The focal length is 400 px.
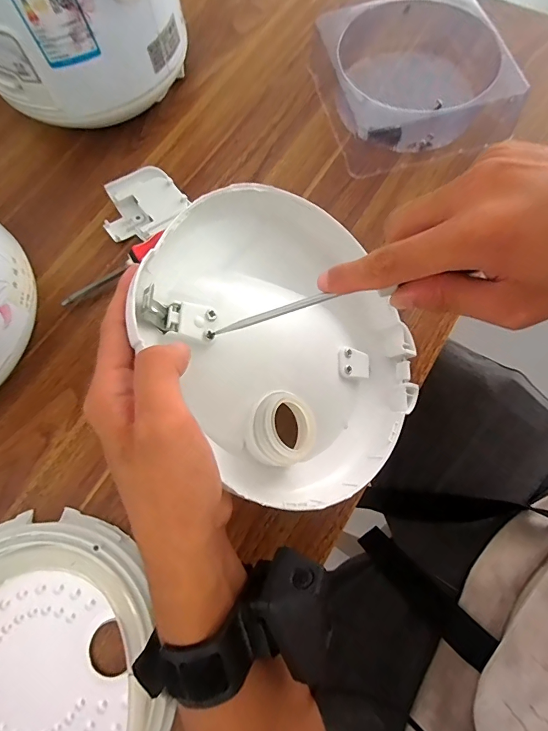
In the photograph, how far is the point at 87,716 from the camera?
0.876 feet

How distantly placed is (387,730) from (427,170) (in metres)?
0.538

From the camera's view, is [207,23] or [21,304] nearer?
[21,304]

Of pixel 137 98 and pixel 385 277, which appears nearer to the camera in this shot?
pixel 385 277

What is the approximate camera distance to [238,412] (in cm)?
25.2

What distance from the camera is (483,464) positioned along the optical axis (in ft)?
1.488

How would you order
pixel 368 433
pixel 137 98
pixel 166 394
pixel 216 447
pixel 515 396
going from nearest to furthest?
pixel 166 394
pixel 216 447
pixel 368 433
pixel 137 98
pixel 515 396

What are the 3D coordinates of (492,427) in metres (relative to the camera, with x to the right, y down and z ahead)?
(0.252, 0.072, 0.466)

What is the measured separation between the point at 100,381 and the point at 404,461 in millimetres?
375

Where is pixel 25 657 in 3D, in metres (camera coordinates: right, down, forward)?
(-0.169, 0.199, 0.274)

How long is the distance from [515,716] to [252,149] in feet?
1.665

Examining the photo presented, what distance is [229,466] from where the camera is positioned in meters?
0.241

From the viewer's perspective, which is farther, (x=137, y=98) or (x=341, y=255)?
(x=137, y=98)

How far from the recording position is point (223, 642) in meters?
0.196

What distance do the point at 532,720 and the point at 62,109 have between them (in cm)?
60.0

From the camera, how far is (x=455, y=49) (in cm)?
44.3

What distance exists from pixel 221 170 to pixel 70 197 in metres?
0.153

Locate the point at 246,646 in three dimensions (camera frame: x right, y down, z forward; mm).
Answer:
(-14, 144, 207)

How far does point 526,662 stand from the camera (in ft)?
0.947

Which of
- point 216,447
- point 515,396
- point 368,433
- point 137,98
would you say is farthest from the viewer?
point 515,396

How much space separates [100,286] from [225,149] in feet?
0.638

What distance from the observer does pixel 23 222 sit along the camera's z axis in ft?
1.285

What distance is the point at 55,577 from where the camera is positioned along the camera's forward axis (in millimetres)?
294
